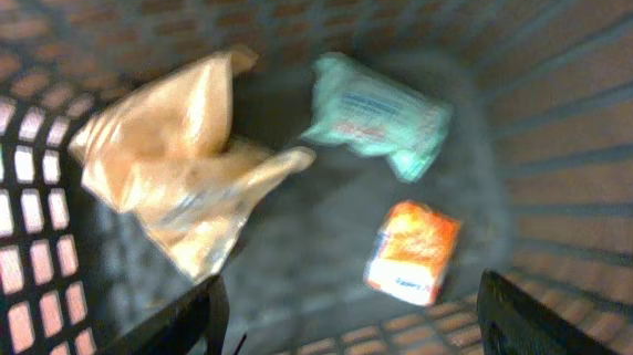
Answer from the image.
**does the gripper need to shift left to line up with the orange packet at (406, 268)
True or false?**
False

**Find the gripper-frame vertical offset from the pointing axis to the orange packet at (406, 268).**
Down by 13.8 cm

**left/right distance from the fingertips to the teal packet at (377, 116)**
Right by 1.9 cm

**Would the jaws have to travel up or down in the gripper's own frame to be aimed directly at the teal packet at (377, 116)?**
Down

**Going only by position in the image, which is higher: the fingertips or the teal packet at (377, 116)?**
The teal packet at (377, 116)

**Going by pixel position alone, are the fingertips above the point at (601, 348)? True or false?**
True

